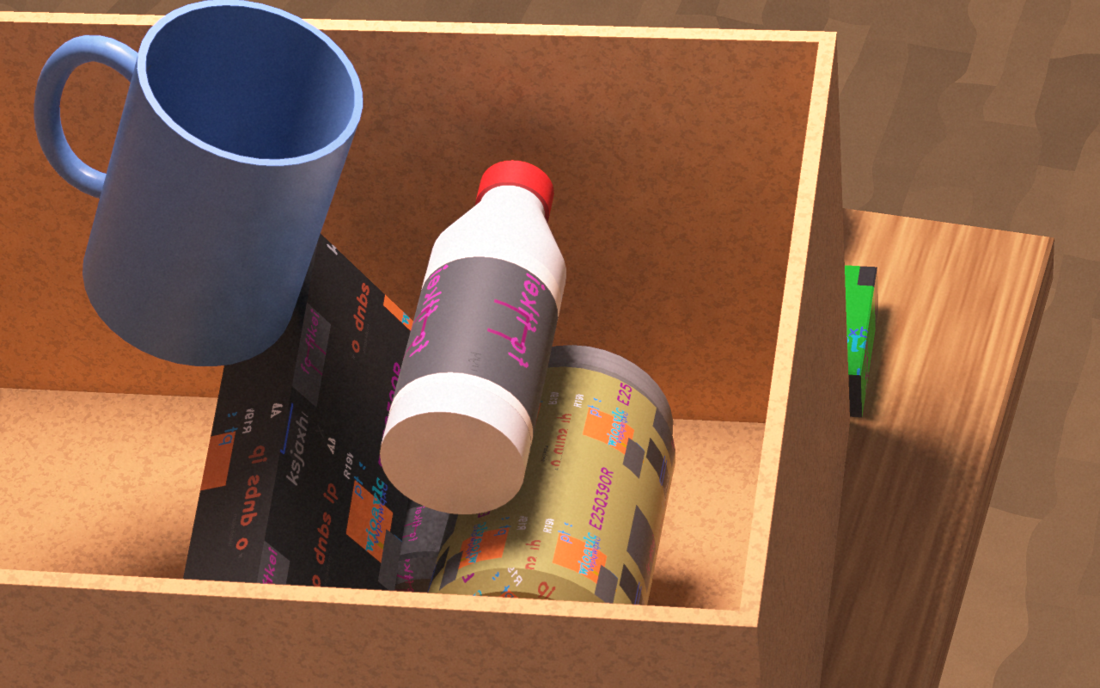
**Can you tell how far pixel (x=846, y=164) is from the camera? No need to be exact. Reply in plain English.**
It's roughly 2.53 m from the lens.

**Can you tell how far the mug near (x=193, y=206) is from the camera? No need to be exact. Reply in plain English.**
It's roughly 1.12 m from the lens.

**Can you measure the mug near (x=193, y=206) to the bottle near (x=479, y=350)? No need to be exact. Reply in plain English.**
Estimated: 0.12 m.

**How far does the camera sit from the bottle near (x=479, y=350)? No need to be exact. Reply in plain English.**
1.14 m or so.

**How far is pixel (x=433, y=484) from pixel (x=808, y=627)? No need to be exact. Reply in plain English.**
Somewhere around 0.16 m.

**Less than 1.7 m from the camera: is that where pixel (x=518, y=589) is?**
yes

**Pixel (x=433, y=484) and pixel (x=959, y=387): which is further from the camera? Reply in plain English.**
I think pixel (x=959, y=387).

**Compared to pixel (x=808, y=627), how much farther from the lens is pixel (x=1086, y=426)? No need to be exact. Reply in plain English.**
That's about 1.11 m.

